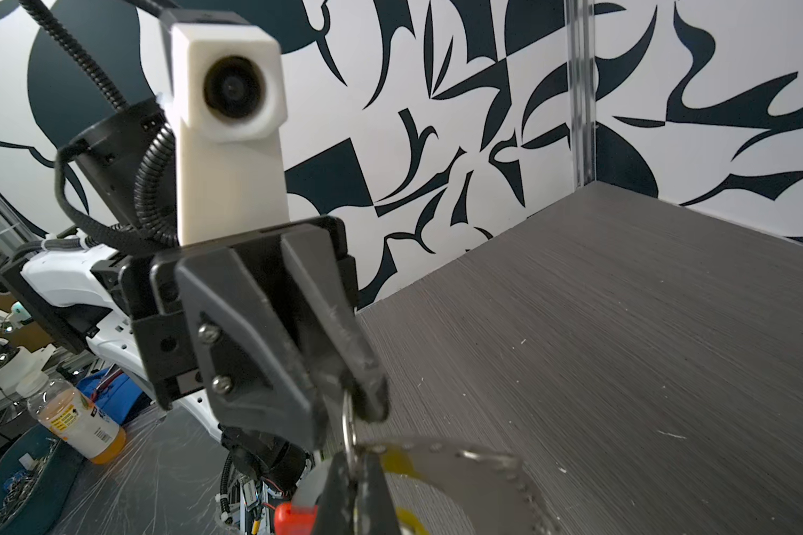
Estimate the actual length of the bottle at pixel (63,409). (in centimeters) Roughly is fine. Tell me briefly.
Somewhere around 20 cm.
